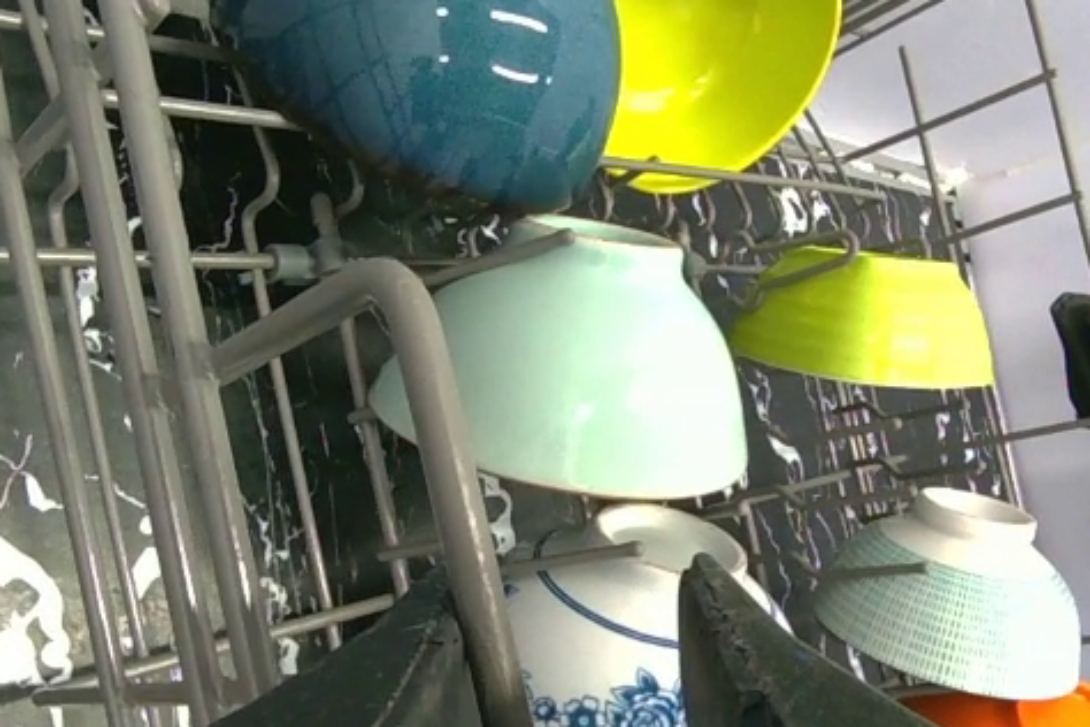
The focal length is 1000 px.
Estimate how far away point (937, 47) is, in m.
0.576
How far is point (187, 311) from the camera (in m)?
0.142
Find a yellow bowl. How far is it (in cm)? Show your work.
Location: (874, 323)
Edge pixels: (755, 310), (984, 328)
Apparent size = sqrt((984 - 755)^2 + (328 - 310)^2) = 230 px
True size ≈ 9.7 cm
Distance from the camera = focal length * true size / apparent size = 1000 * 9.7 / 230 = 42.2 cm
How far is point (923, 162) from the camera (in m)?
0.746
